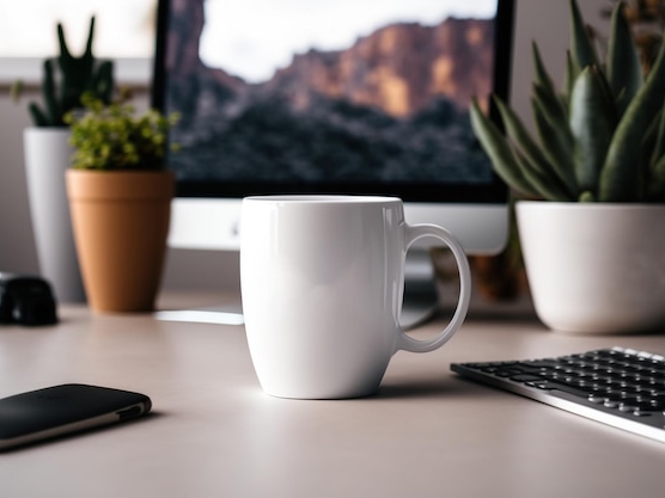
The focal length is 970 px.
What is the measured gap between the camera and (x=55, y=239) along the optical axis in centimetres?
122

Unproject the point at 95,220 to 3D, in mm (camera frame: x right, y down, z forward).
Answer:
(-269, -33, 1096)

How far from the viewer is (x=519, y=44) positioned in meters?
1.50

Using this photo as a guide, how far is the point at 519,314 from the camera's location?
1.16 m

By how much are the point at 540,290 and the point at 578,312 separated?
5cm

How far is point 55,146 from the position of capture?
1.21m

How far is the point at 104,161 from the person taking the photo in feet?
3.63

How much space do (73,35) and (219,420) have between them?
1180 millimetres

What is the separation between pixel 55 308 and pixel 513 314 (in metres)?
0.53

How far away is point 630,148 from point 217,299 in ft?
1.91

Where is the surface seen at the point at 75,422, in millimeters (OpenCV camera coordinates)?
(-147, 99, 554)

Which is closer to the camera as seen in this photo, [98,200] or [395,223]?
[395,223]

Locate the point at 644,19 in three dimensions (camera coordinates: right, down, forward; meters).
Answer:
(0.46, -0.34, 1.42)

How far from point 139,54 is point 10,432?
1.18 meters

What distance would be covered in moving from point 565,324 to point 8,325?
578 millimetres

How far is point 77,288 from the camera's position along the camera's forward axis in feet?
3.99

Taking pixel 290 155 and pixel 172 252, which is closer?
pixel 290 155

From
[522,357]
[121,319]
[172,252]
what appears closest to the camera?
[522,357]

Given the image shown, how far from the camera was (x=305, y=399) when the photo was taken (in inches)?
25.5

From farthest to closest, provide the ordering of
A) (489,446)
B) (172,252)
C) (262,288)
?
(172,252)
(262,288)
(489,446)

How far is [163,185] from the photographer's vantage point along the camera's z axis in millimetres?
1110

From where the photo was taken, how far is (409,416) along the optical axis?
610mm

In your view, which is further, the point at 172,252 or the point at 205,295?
the point at 172,252
